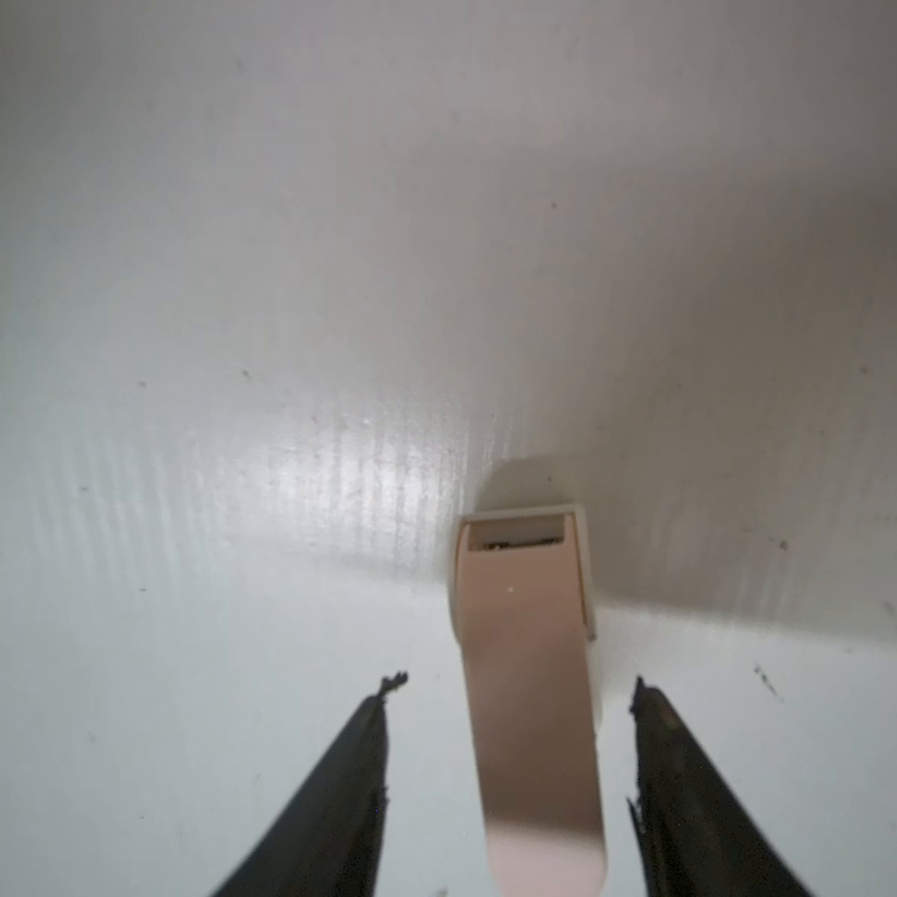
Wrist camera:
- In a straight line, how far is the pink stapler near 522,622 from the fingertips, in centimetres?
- 2.4 centimetres
